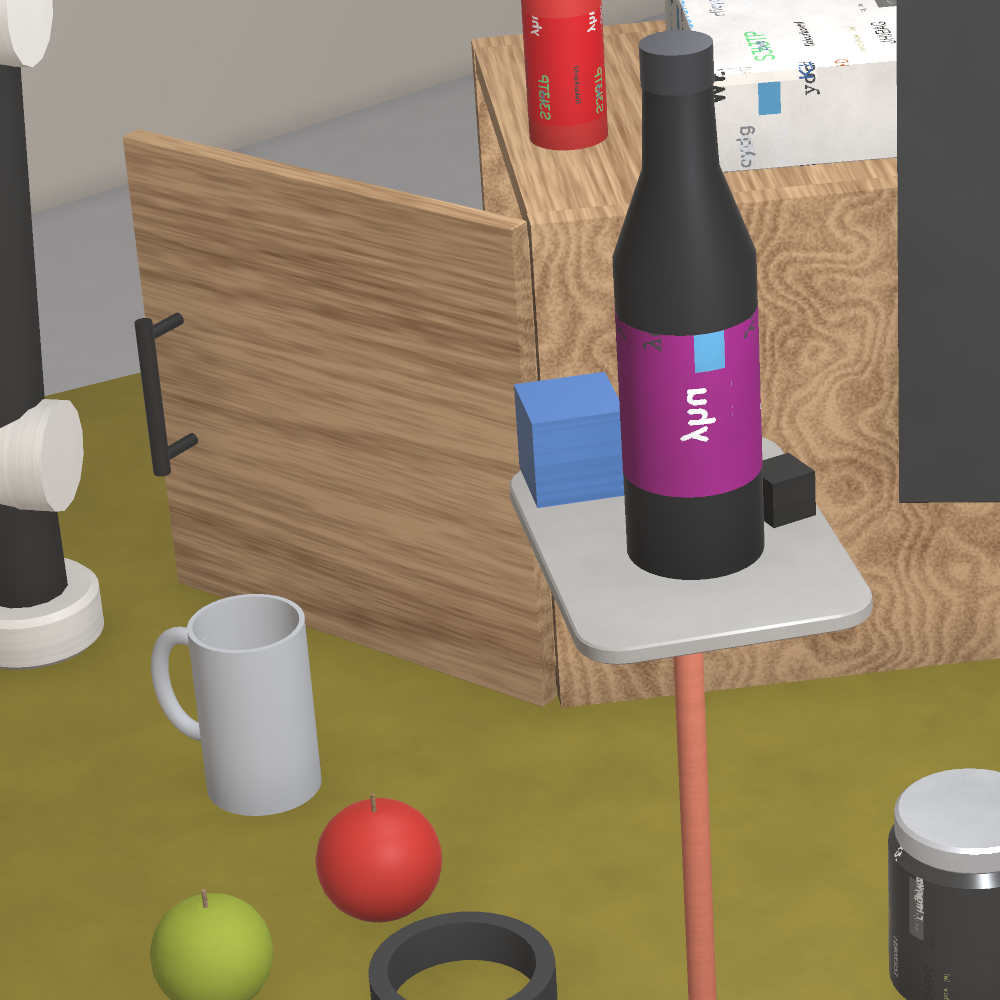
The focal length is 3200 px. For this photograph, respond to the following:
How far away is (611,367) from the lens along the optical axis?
1786 mm

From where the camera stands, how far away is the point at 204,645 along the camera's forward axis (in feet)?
5.78

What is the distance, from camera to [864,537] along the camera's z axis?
6.085 ft

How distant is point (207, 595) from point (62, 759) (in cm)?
20.0

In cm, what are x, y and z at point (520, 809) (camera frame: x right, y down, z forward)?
(1.1, 17.3, 179.1)

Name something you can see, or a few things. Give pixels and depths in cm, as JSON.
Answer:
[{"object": "bottle", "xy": [687, 334], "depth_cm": 131.3}]

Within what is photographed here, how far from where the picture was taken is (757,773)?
1808 mm

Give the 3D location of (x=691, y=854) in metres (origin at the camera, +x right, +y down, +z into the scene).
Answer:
(0.088, 0.163, 1.473)

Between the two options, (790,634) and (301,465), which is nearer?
(790,634)

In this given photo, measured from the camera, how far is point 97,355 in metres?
4.39

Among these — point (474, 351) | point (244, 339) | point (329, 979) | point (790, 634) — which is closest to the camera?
point (790, 634)

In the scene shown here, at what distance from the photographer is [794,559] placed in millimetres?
1377

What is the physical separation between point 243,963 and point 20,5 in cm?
57.9

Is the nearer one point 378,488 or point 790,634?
point 790,634

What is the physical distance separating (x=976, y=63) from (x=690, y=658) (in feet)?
1.43

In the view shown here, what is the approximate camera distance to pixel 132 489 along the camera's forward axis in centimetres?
217.1

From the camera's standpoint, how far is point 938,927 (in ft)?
5.14

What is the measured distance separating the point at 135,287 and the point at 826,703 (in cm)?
284.7
